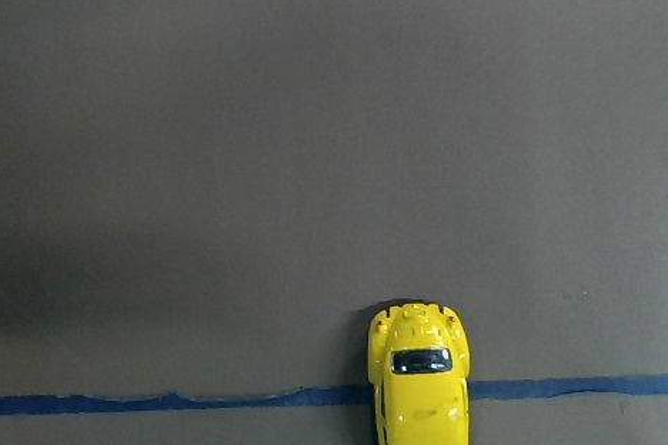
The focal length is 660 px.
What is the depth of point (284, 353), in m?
0.347
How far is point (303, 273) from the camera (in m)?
0.343
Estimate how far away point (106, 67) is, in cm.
33.5
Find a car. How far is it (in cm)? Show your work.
Pixel: (418, 361)
Endpoints: (374, 417), (468, 412)
Size in the image = √((468 - 374)² + (417 - 412)²) = 94 px
Actual size ≈ 4.5 cm
Distance from the camera = focal length × actual size / size in the image = 660 × 4.5 / 94 = 31.6 cm
